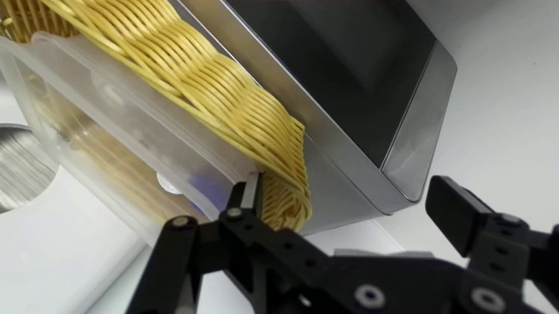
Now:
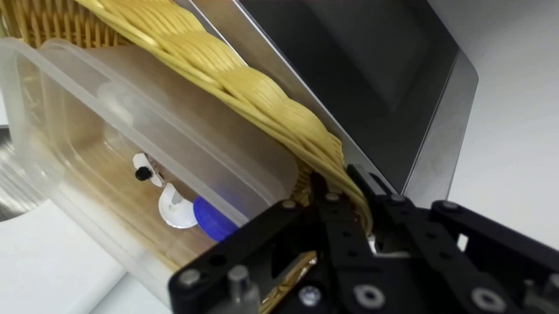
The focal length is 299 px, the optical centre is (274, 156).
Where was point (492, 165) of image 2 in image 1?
[479, 153]
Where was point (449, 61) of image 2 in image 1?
[426, 51]
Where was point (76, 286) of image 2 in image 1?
[72, 280]
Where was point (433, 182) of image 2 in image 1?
[412, 158]
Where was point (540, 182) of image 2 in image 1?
[528, 167]
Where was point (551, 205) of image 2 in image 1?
[541, 190]
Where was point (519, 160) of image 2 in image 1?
[505, 146]
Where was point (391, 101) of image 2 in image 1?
[368, 84]
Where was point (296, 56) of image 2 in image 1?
[272, 40]
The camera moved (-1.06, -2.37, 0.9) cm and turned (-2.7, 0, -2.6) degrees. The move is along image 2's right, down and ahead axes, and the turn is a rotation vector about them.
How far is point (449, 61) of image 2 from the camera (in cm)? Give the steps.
Match in image 1: (426, 51)
Lens distortion: small
With the camera's turn undone = (426, 51) rotated by (2.7, 0, 2.6) degrees = (434, 42)
Parallax in y = 42 - 61 = -19 px
Pixels from centre = 42 - 156 = -114 px
Depth = (focal length · move down - pixels from centre · move ahead) / parallax = (299 · (-2.37) - (-114) · 0.9) / (-19) = (-708.63 - (-102.6)) / (-19) = -606.03 / (-19) = 31.9 cm
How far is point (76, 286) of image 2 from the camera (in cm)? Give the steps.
Match in image 1: (72, 280)
Lens distortion: small
With the camera's turn undone = (72, 280) rotated by (2.7, 0, 2.6) degrees = (71, 255)
Parallax in y = 255 - 286 = -31 px
Pixels from centre = 255 - 156 = 99 px
Depth = (focal length · move down - pixels from centre · move ahead) / parallax = (299 · (-2.37) - 99 · 0.9) / (-31) = (-708.63 - 89.1) / (-31) = -797.73 / (-31) = 25.7 cm
